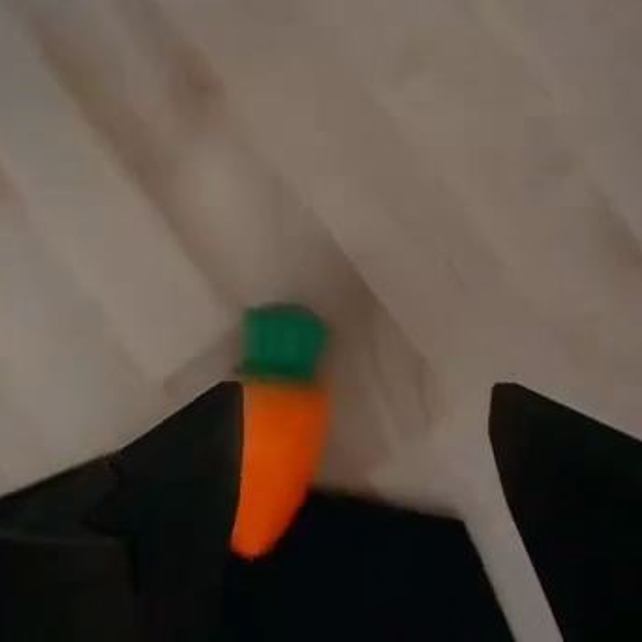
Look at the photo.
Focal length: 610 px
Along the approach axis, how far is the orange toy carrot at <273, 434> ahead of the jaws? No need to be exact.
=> 8 centimetres or so.
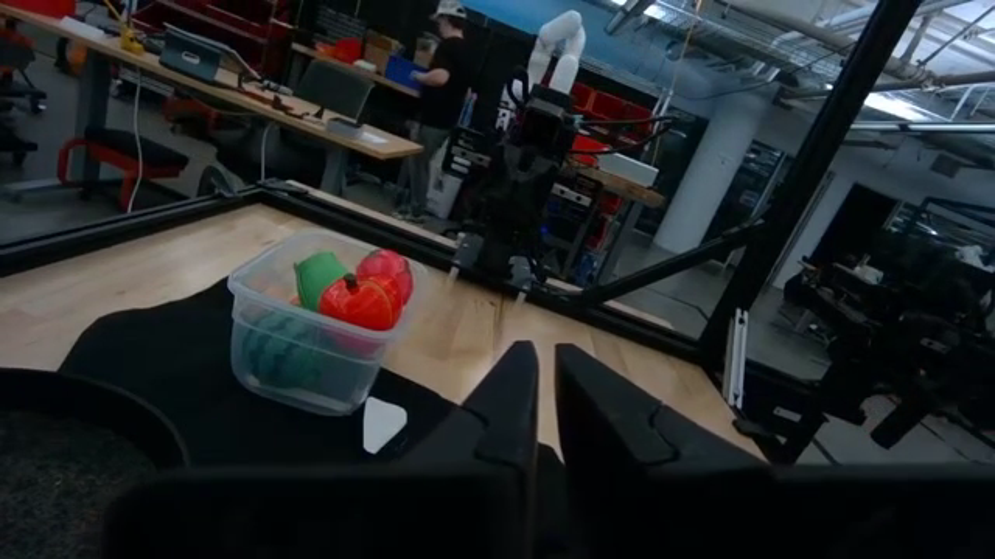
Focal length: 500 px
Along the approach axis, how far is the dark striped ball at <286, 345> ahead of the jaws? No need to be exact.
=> 20 centimetres or so.
